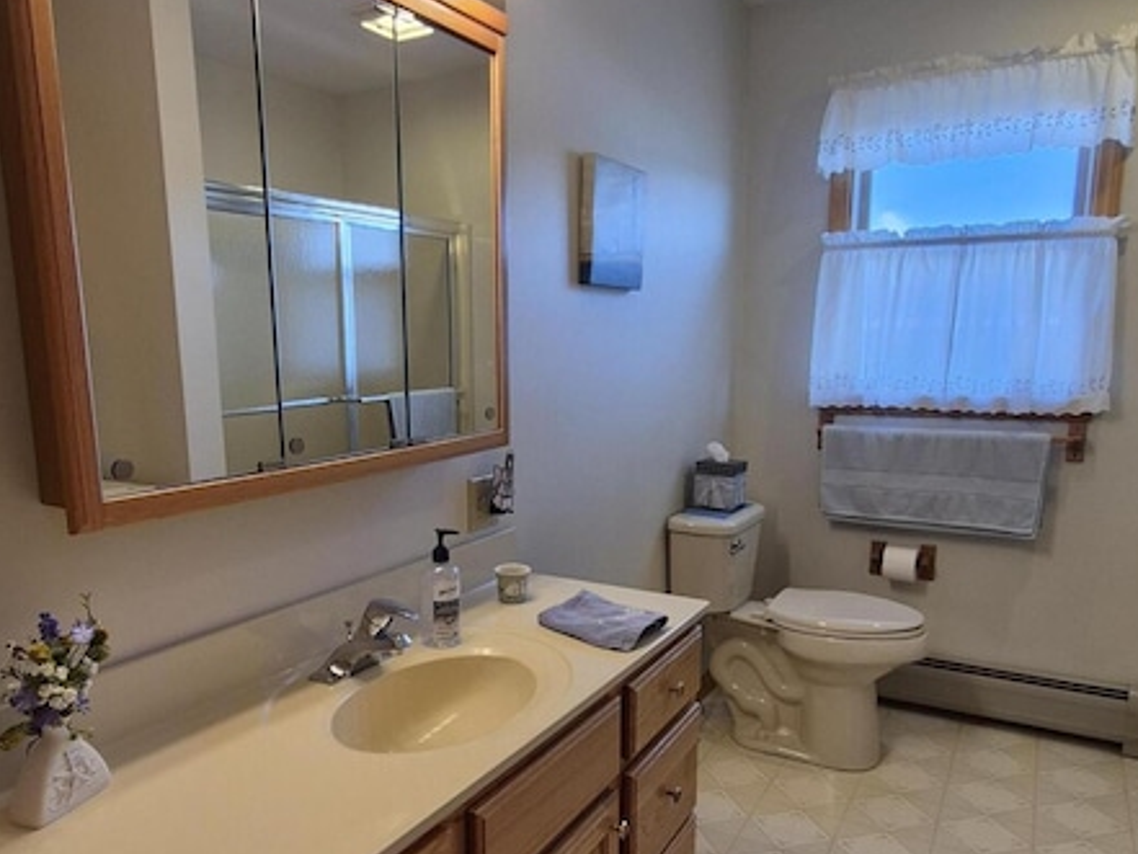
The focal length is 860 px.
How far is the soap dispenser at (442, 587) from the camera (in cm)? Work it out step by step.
Edge pixels: (447, 528), (443, 648)
Physical span ≈ 21.3 cm
Span in the image = √((447 - 443)² + (648 - 528)²) = 120 px
Distance = focal length × physical span / span in the image = 860 × 21.3 / 120 = 152.7 cm
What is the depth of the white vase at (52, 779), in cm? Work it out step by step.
Edge pixels: (7, 814), (99, 751)
Physical span ≈ 12.2 cm
Span in the image = √((99 - 7)² + (814 - 751)²) = 112 px
Distance = focal length × physical span / span in the image = 860 × 12.2 / 112 = 93.7 cm
